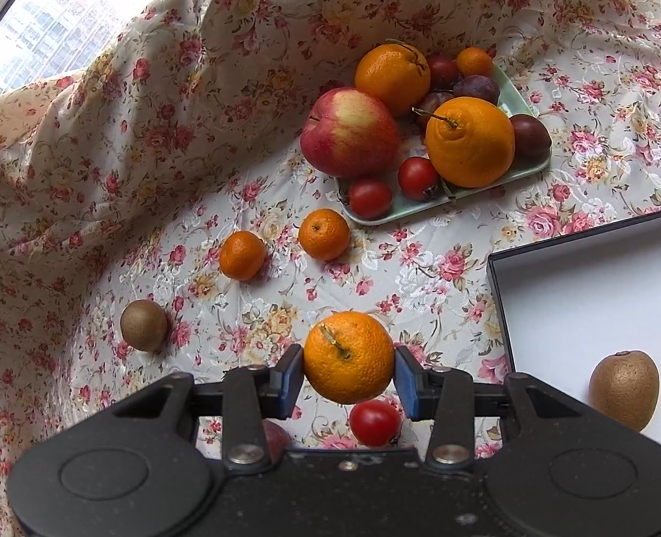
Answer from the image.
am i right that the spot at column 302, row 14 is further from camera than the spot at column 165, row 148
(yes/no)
No
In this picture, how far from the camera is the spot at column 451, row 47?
Approx. 27.6 centimetres
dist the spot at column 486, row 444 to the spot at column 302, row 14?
Approx. 36.3 centimetres
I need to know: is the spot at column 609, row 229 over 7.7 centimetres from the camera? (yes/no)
Yes
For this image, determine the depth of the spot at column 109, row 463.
Approx. 4.6 centimetres
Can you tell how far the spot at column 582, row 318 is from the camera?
Approx. 19.8 centimetres
